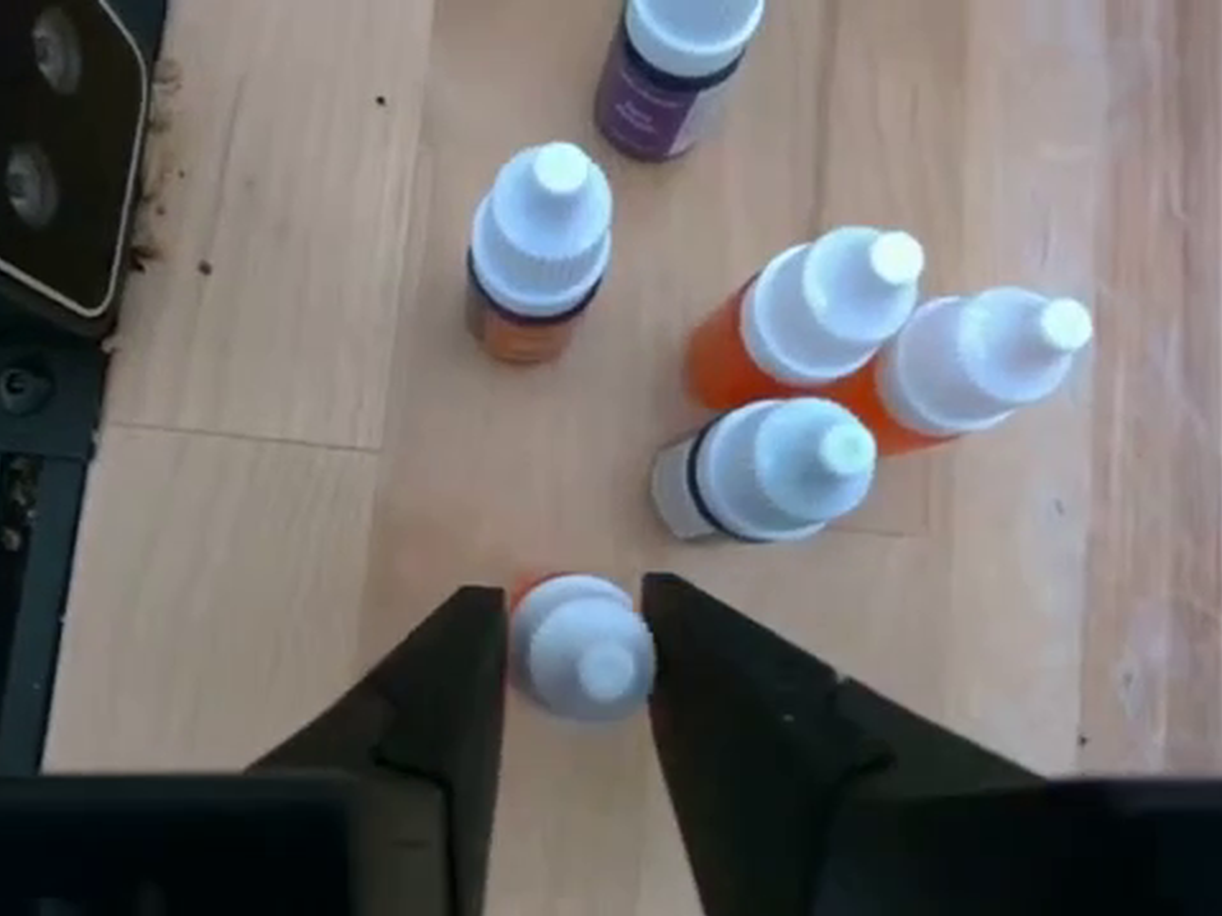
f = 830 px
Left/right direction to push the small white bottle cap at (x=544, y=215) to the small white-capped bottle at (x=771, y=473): right.
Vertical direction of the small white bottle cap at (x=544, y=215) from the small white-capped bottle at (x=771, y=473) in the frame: up
